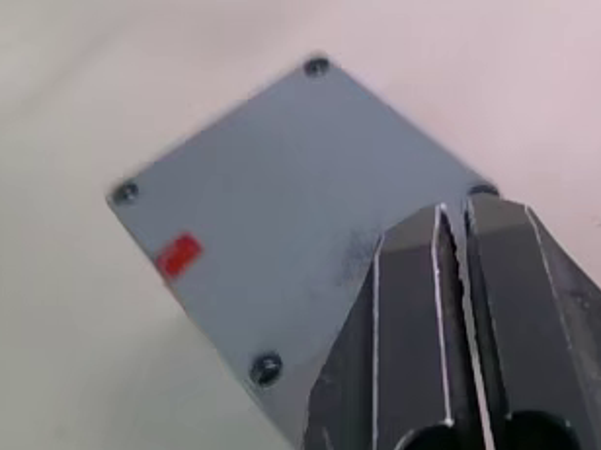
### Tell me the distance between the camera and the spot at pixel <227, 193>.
0.171 m.

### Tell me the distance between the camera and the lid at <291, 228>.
0.162 m.

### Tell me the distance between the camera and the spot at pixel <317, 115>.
0.178 m.

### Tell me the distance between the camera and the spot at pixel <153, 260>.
0.167 m.

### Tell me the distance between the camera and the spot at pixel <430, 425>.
0.063 m.

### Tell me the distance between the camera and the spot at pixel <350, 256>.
0.154 m.

